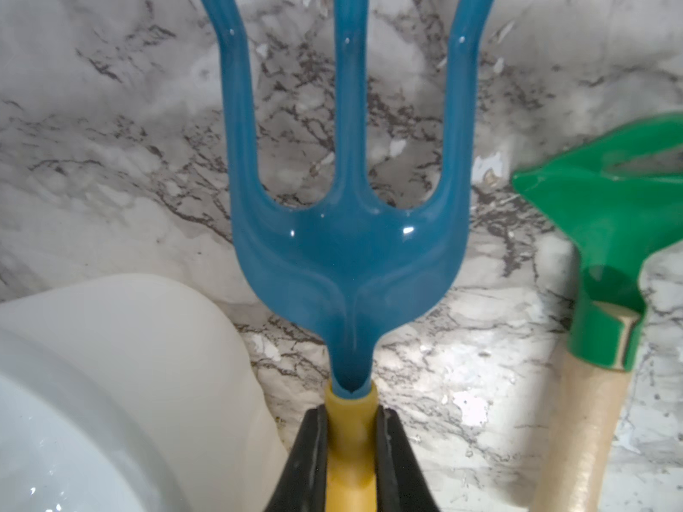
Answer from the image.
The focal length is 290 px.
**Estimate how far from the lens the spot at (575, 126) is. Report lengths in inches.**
About 3.6 in.

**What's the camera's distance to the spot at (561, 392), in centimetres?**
10.2 cm.

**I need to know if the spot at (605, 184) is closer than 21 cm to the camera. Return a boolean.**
True

